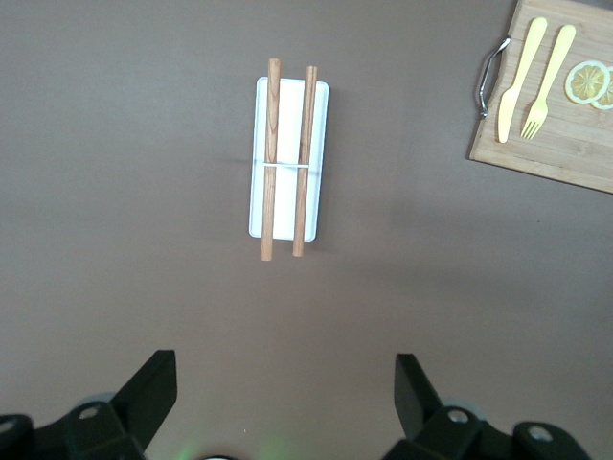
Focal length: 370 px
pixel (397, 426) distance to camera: 26.7 in
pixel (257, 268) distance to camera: 23.9 in
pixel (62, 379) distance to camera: 25.4 in
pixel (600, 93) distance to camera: 21.6 in
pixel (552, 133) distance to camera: 22.0 in
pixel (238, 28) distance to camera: 20.8 in
